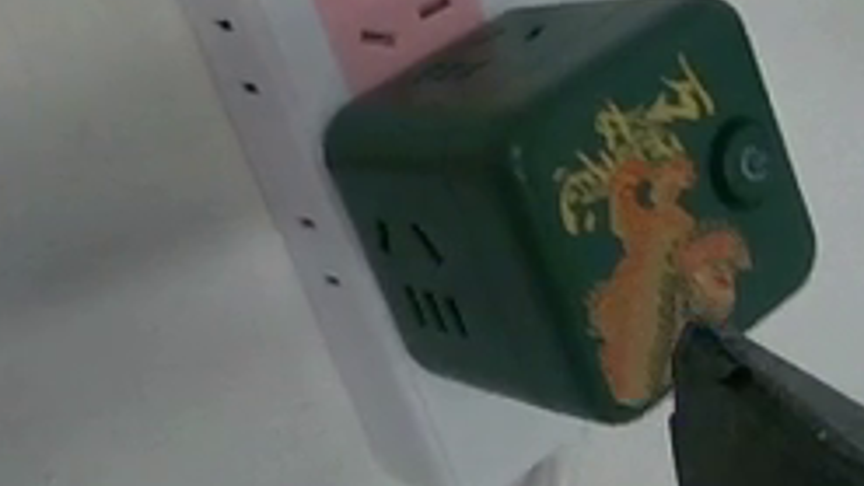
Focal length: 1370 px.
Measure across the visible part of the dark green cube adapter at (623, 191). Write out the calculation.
Real span ~ 7.5 cm
Edges: (385, 300), (776, 122)
Span in the image = sqrt((776 - 385)**2 + (300 - 122)**2) = 430 px
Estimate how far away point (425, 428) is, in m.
0.270
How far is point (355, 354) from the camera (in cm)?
28.0
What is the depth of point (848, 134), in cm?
36.6
